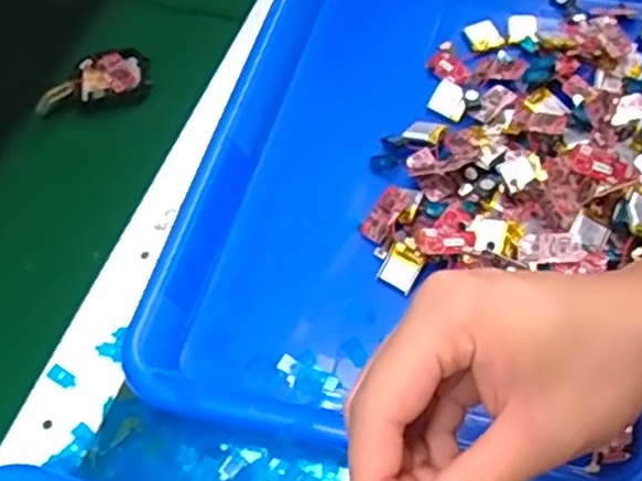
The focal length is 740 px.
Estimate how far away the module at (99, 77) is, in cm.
44.9
